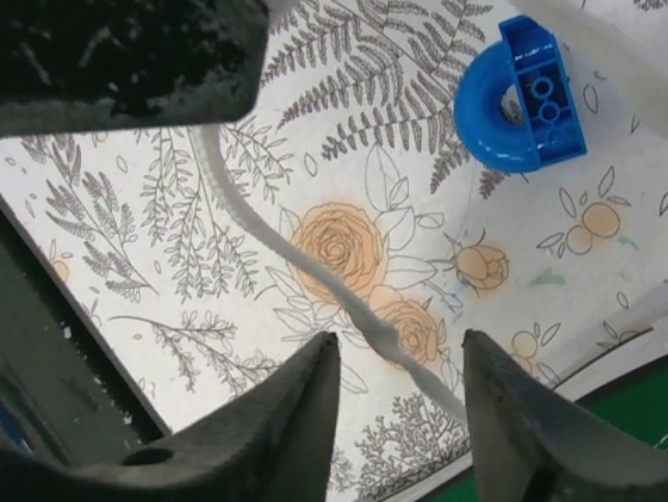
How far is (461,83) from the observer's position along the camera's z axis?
0.682 ft

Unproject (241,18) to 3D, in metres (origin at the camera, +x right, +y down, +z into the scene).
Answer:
(-0.009, -0.023, 0.062)

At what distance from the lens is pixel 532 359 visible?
0.692 ft

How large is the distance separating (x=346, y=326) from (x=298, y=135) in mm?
77

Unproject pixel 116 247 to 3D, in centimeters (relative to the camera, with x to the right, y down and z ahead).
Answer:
(-9.5, -0.1, 28.0)

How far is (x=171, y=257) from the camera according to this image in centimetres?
26.9

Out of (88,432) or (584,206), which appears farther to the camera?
(88,432)

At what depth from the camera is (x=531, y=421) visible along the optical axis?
0.276 feet

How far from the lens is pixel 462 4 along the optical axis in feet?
0.699

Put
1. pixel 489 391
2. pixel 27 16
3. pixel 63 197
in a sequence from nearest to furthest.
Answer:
pixel 27 16 < pixel 489 391 < pixel 63 197

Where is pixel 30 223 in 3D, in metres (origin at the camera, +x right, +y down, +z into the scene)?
(-0.140, -0.012, 0.299)

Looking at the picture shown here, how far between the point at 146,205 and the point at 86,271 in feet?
0.149

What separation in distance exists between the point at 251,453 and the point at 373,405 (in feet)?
0.548

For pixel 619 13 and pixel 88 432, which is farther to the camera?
pixel 88 432

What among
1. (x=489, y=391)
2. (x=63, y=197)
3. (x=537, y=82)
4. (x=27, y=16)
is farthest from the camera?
(x=63, y=197)

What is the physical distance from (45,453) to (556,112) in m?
0.278

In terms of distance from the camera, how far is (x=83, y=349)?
29.2 centimetres

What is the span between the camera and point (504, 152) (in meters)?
0.195

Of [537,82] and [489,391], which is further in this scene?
[537,82]

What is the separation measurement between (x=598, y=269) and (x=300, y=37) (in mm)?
142

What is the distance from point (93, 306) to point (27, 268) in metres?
0.041

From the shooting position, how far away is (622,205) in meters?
0.196

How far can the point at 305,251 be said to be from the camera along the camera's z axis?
0.244 metres
